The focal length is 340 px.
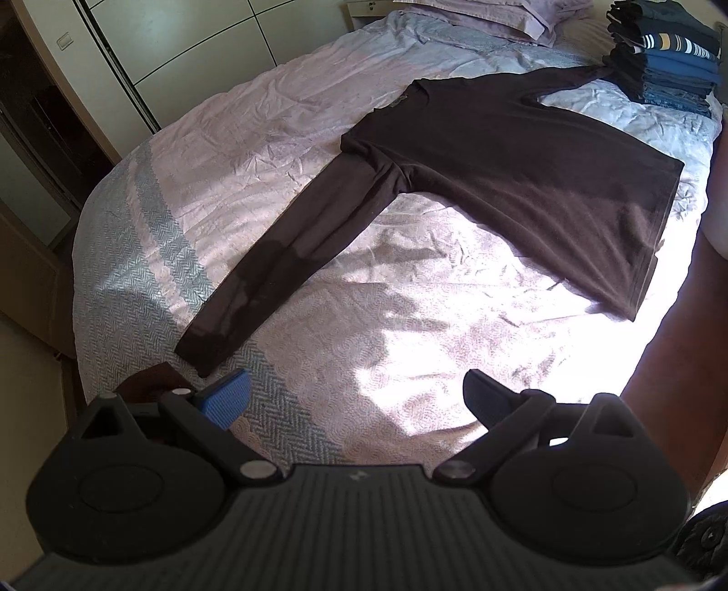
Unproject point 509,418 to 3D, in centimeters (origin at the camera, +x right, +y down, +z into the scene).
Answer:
(3.9, 3.1, 8.0)

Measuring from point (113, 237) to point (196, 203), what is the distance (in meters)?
0.270

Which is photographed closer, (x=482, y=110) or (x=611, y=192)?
(x=611, y=192)

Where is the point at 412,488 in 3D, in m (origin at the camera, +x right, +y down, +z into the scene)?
(0.010, 0.036, 0.058)

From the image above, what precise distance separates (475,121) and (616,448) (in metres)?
0.692

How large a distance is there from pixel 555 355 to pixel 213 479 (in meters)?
0.364

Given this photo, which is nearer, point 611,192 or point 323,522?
point 323,522

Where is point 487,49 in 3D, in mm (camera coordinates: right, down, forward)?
(399, -809, 787)

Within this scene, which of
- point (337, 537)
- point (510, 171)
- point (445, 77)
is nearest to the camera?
point (337, 537)

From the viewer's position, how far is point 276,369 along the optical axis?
407 millimetres

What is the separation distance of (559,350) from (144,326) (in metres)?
0.644

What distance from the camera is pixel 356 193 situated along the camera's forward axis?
560 mm

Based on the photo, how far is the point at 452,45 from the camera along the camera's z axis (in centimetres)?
84.4

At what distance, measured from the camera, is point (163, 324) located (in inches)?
19.93

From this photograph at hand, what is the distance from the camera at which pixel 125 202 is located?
2.389 ft

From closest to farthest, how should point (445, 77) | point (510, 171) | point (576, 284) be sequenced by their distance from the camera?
point (576, 284) < point (510, 171) < point (445, 77)

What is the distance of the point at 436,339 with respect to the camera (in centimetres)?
38.4

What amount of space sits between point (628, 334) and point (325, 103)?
0.834 meters

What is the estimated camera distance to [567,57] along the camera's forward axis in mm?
675

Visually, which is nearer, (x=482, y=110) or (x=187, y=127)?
(x=482, y=110)

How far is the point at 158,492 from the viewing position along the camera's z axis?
0.162 feet

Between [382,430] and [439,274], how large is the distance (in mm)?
208

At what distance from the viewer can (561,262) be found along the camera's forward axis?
374 mm
